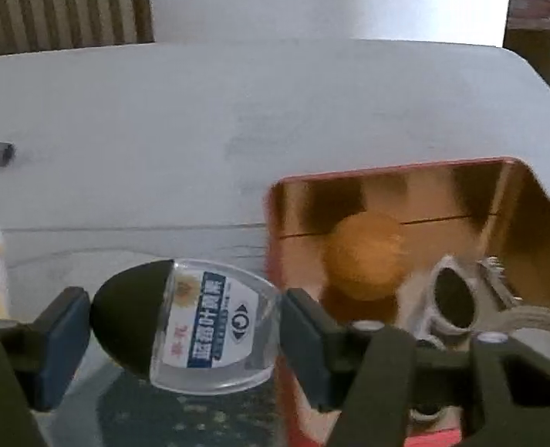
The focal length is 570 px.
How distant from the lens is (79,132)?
0.509 m

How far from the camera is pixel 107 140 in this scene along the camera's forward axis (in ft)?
1.639

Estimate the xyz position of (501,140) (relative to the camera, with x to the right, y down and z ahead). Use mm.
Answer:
(206, -70, 489)

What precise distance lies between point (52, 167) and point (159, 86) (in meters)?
0.149

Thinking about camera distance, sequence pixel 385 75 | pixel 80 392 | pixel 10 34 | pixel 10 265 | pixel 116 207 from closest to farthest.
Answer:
pixel 80 392
pixel 10 265
pixel 116 207
pixel 385 75
pixel 10 34

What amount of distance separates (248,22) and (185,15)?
0.146m

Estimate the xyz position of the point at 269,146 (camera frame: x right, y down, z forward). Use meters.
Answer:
(-0.004, -0.065, 0.487)

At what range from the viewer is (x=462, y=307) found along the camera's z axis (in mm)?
333

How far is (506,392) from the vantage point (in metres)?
0.076

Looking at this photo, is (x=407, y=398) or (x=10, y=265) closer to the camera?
(x=407, y=398)

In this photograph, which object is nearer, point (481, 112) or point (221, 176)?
point (221, 176)

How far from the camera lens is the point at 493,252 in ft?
1.326

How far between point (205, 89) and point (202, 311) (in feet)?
1.455

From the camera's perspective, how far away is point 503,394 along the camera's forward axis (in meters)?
0.075

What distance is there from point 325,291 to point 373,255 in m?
0.058

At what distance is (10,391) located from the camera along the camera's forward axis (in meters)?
0.073

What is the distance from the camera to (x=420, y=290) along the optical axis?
378 millimetres

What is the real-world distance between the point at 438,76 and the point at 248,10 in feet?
2.610

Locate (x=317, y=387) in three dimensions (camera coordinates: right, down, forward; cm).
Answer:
(0.9, 3.2, 10.9)

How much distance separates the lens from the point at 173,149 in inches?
19.18

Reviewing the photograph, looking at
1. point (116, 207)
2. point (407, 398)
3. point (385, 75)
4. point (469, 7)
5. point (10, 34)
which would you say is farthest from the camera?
point (469, 7)

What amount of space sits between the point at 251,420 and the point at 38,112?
1.278ft

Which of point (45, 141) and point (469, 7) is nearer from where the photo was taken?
point (45, 141)
